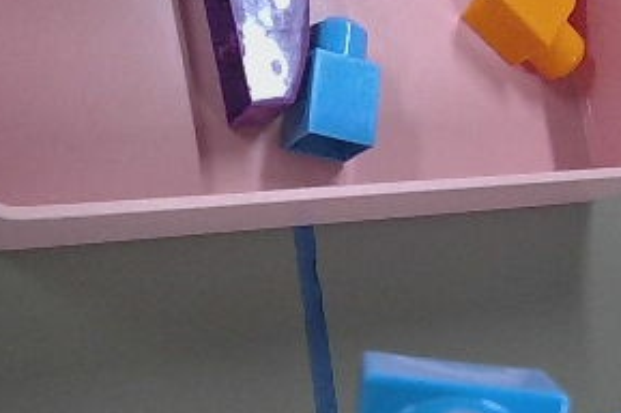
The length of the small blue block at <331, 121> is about 6.0 cm.
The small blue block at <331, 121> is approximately 3.3 cm in width.
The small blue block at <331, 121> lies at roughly 41.8 cm from the camera.
